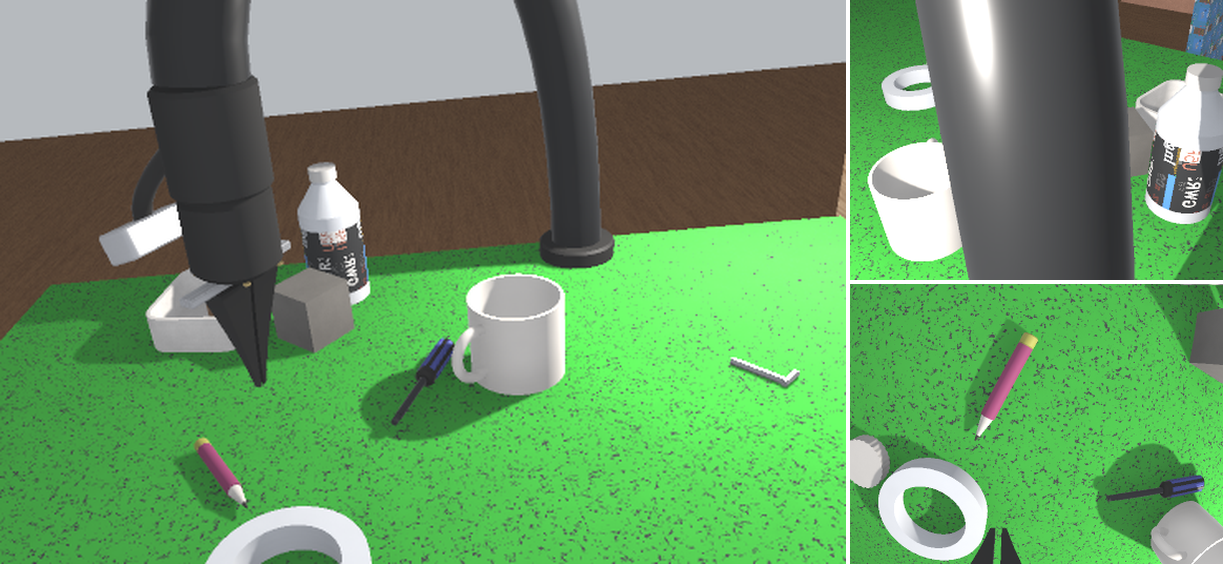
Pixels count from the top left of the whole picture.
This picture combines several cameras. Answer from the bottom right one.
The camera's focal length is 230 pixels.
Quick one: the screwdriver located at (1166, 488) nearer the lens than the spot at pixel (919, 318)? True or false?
False.
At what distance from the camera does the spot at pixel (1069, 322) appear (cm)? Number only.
19.1
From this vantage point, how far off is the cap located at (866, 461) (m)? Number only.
0.183
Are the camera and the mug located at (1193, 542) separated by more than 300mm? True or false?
False.
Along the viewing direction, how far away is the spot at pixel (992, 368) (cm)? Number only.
19.4
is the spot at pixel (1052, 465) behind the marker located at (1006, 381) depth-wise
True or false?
True.
